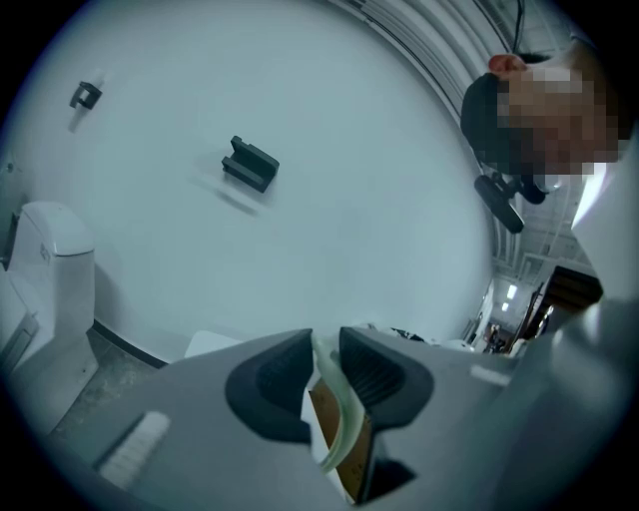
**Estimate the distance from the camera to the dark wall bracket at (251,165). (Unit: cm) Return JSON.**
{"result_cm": 44.3}

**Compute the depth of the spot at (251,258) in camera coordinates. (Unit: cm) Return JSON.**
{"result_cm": 53.5}

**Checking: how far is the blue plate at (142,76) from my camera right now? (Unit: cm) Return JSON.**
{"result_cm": null}

